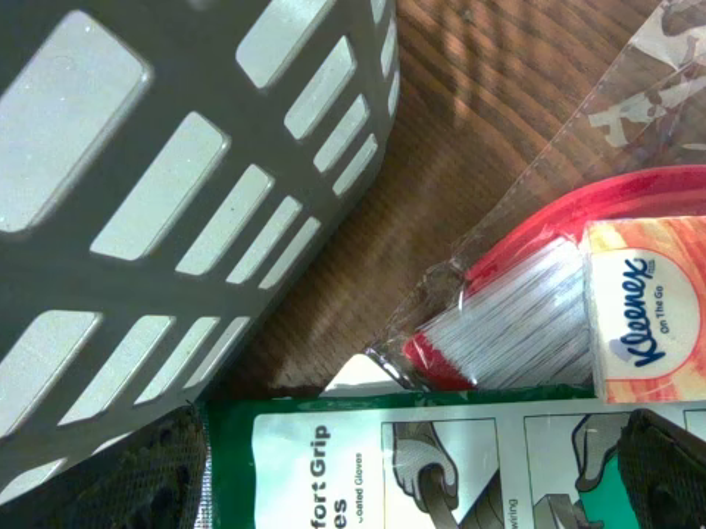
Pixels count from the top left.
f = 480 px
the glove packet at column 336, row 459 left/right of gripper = left
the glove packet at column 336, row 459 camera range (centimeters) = 16.7
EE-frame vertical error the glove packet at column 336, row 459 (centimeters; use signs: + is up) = -6.2
